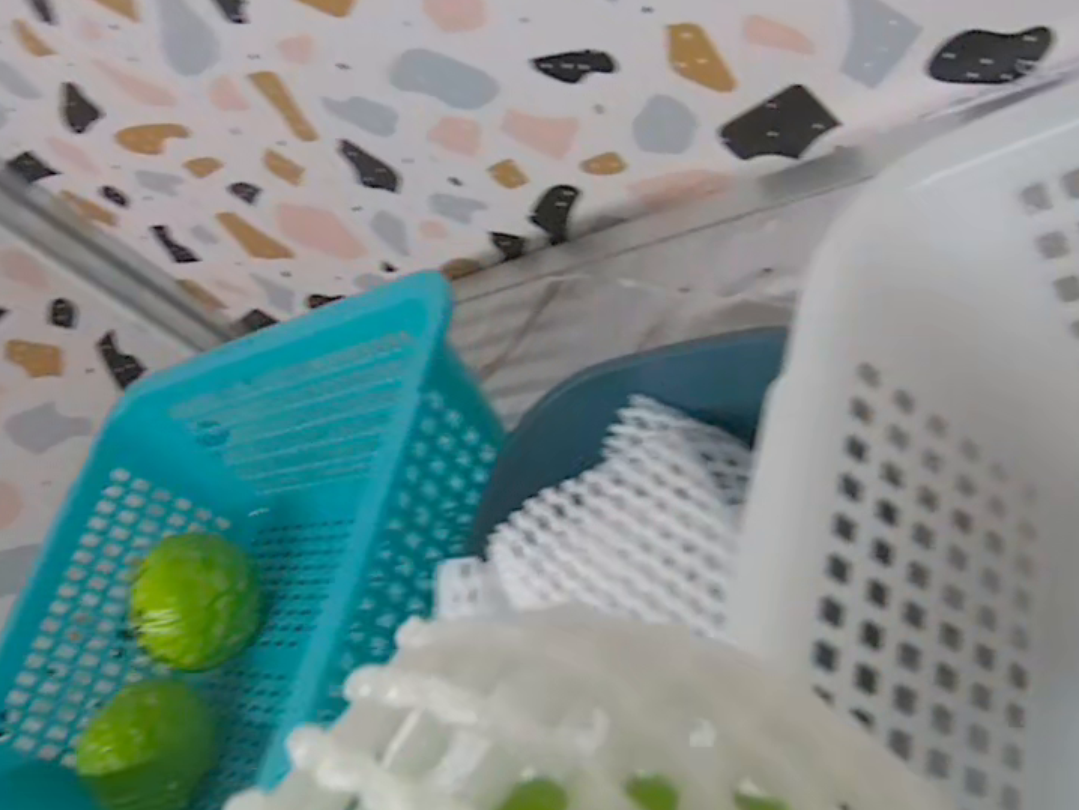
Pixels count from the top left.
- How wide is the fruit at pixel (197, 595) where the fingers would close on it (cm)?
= 6.8
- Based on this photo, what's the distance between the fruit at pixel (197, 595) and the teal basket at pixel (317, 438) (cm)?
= 10.4
